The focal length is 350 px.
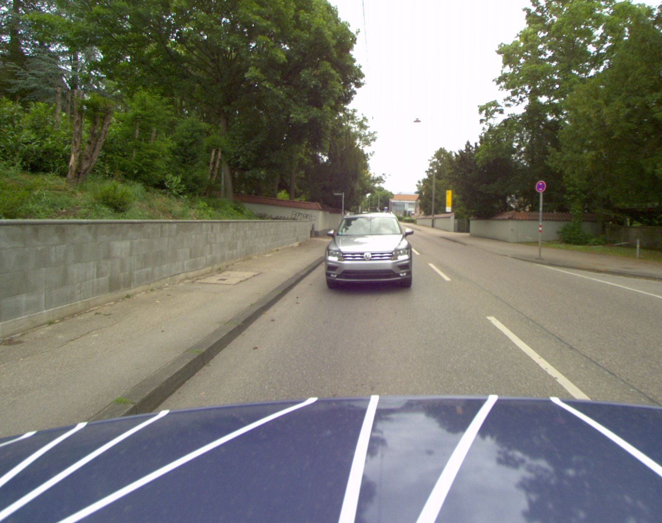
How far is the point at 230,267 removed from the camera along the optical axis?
9973 mm

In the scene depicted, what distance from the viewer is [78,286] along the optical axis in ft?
16.9

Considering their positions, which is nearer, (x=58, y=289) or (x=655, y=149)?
(x=58, y=289)

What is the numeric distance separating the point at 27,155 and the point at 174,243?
13.7 feet

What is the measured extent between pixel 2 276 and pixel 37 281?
16.4 inches

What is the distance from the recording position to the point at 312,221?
2342 centimetres

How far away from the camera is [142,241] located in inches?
249

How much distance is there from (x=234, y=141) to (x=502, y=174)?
17.7m

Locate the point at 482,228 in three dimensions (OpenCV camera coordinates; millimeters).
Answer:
(12208, -2637, 26445)

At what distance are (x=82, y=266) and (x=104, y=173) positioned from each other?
6140mm

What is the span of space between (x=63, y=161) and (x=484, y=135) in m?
20.7

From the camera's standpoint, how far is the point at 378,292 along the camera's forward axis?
25.5ft

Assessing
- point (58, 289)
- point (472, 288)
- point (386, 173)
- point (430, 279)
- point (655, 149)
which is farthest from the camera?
point (386, 173)

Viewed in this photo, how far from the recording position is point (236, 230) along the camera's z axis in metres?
10.2

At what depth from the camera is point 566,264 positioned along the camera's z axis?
11742 mm

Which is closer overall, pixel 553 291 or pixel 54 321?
pixel 54 321

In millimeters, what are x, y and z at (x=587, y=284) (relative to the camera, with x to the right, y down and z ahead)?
(6501, 609, 8175)

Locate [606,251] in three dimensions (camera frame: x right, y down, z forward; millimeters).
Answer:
(13869, -428, 15959)

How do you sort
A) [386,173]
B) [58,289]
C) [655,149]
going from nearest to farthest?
[58,289], [655,149], [386,173]

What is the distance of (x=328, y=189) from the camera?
26.0 m

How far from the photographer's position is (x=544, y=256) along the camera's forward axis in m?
14.5

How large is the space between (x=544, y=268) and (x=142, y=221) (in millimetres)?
11956

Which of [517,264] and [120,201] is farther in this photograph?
[517,264]
